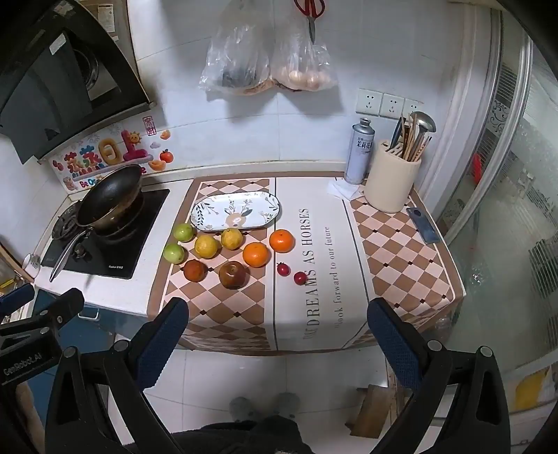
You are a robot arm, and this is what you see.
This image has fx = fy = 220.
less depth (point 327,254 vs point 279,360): point 327,254
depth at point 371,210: 65.2 centimeters
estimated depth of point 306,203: 67.9 centimeters
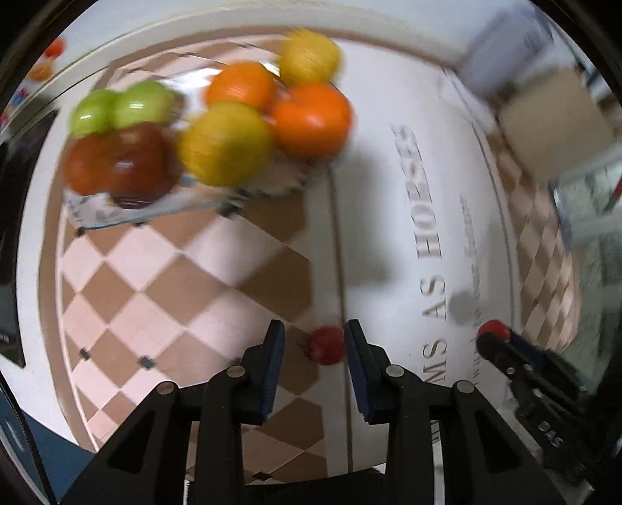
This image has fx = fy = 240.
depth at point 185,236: 17.5 centimeters
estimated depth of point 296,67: 13.7 centimeters
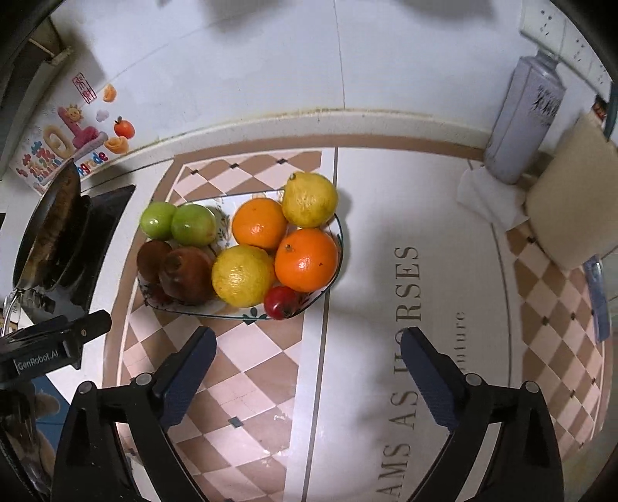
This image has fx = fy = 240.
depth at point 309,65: 24.9 centimeters
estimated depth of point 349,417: 19.4 centimeters
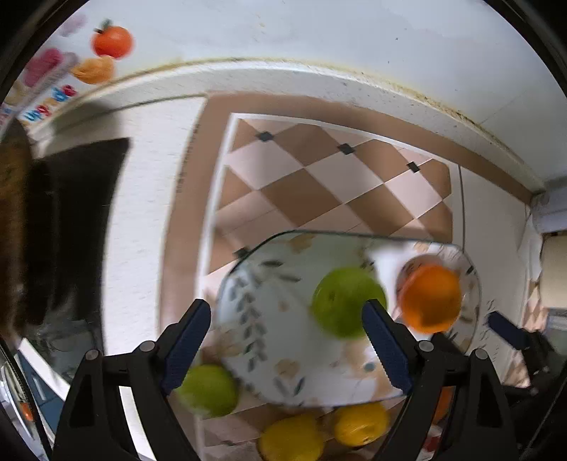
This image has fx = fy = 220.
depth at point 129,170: 19.4 centimeters
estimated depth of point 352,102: 20.3 centimeters
